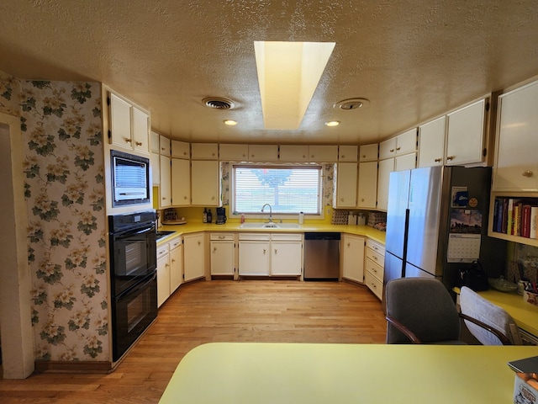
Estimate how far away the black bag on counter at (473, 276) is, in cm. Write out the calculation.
Endpoints: (458, 278), (488, 278)
Real size ≈ 23.1 cm
Size in pixels = 488 - 458 = 30 px
Focal length ≈ 230 px
Distance = focal length · real size / size in pixels = 230 · 23.1 / 30 = 177.1 cm
